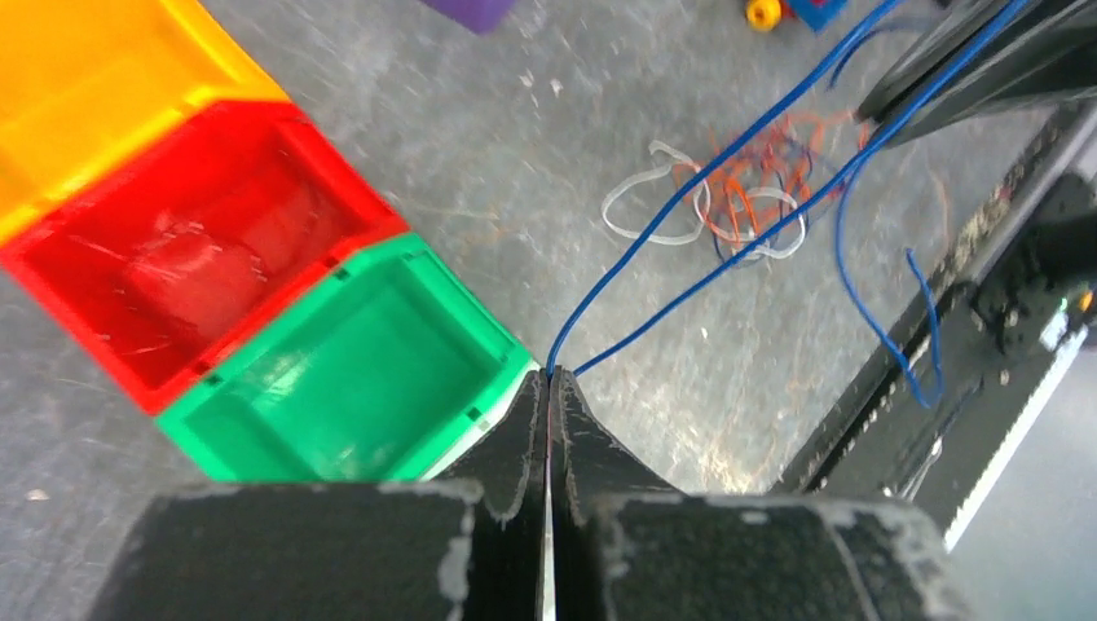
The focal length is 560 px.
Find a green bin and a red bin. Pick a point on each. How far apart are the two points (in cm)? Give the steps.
Green bin: at (356, 388), depth ≈ 38.8 cm
Red bin: at (192, 242), depth ≈ 37.7 cm
Difference in the image plane ≈ 14.9 cm
Depth difference = 38.8 - 37.7 = 1.1 cm
Distance = √(difference in the image plane² + depth difference²) = √(14.9² + 1.1²) = 14.9 cm
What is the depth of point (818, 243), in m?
0.487
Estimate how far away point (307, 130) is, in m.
0.372
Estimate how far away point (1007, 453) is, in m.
0.494
